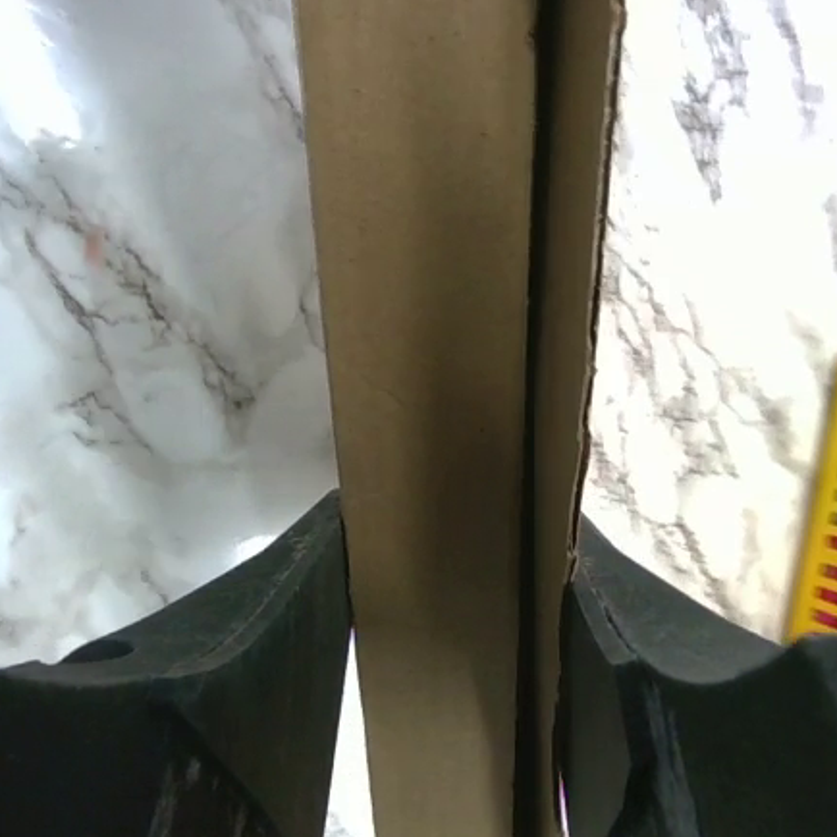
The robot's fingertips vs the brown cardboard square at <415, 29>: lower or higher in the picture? lower
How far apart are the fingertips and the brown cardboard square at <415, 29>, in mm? 87 millimeters
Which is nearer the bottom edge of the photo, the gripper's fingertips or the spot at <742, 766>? the spot at <742, 766>
